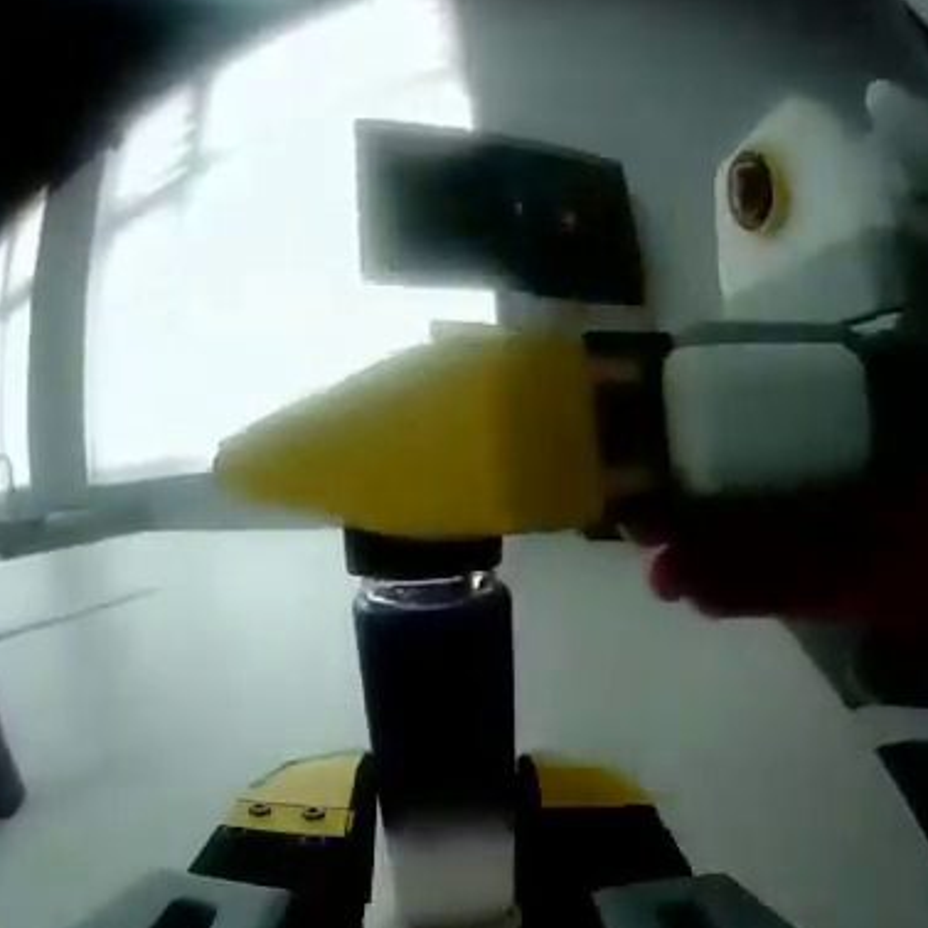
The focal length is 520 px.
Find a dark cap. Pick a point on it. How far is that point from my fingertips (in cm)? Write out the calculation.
Where the fingertips would meet: pixel (409, 732), depth ≈ 12.4 cm
Dark cap: pixel (385, 557), depth ≈ 8.8 cm
Forward = object depth - fingertip depth = 8.8 - 12.4 = -3.6 cm
Right of the fingertips ≈ -0.3 cm
Down from the fingertips ≈ -4.6 cm
Total distance = √(forward² + right² + down²) = √((-3.6)² + (-0.3)² + (-4.6)²) = 5.8 cm
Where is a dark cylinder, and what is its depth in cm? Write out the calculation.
Pixel: (434, 611)
Opposite edges: (362, 681), (510, 668)
Size in the image = √((510 - 362)² + (681 - 668)²) = 149 px
Actual size ≈ 2.7 cm
Depth = focal length · actual size / size in the image = 520 · 2.7 / 149 = 9.4 cm
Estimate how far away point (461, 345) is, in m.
0.071
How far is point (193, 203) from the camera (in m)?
1.569
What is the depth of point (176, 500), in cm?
172.2
